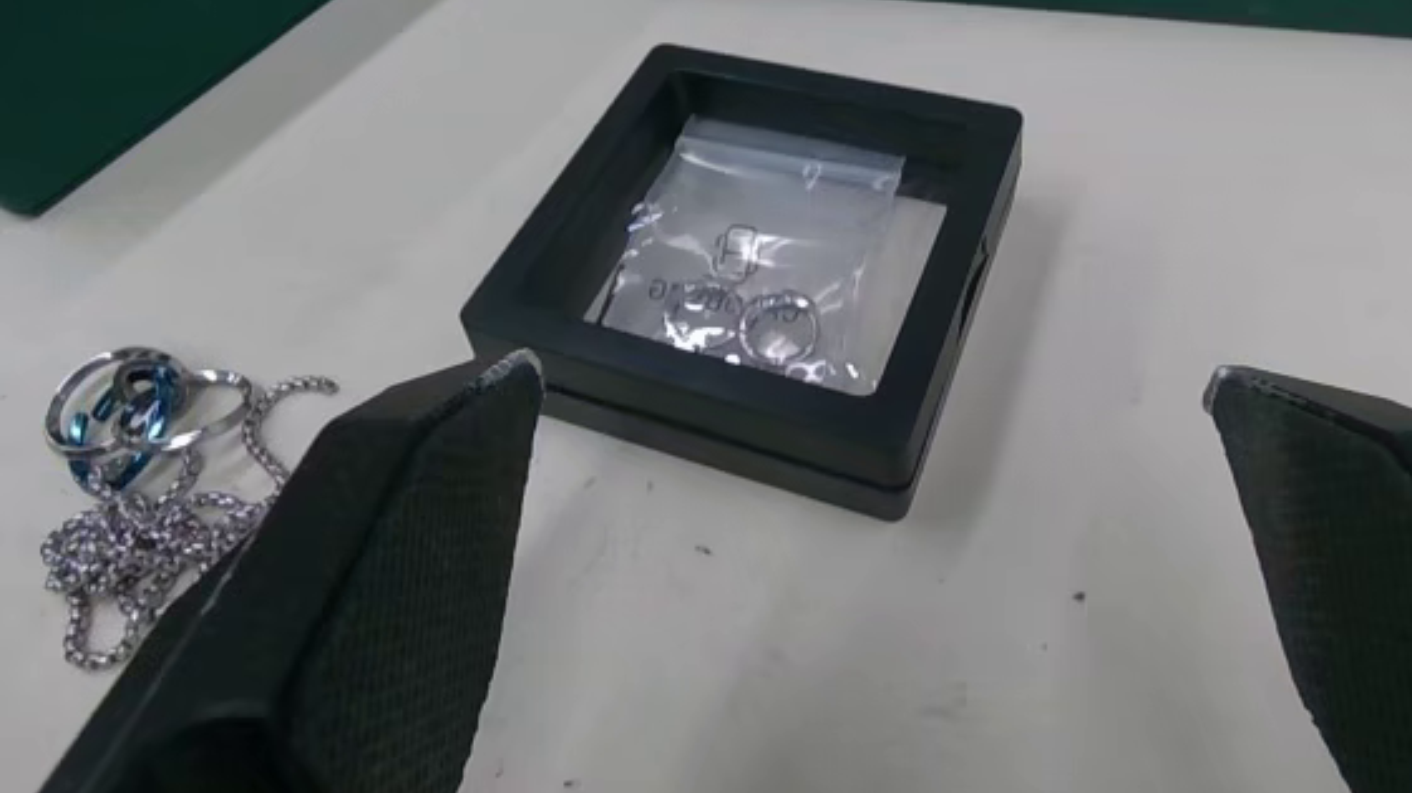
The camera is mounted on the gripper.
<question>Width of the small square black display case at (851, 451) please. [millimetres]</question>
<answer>The small square black display case at (851, 451): about 69 mm.</answer>
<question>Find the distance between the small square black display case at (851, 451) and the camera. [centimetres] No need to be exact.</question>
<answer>Its depth is about 13 cm.</answer>
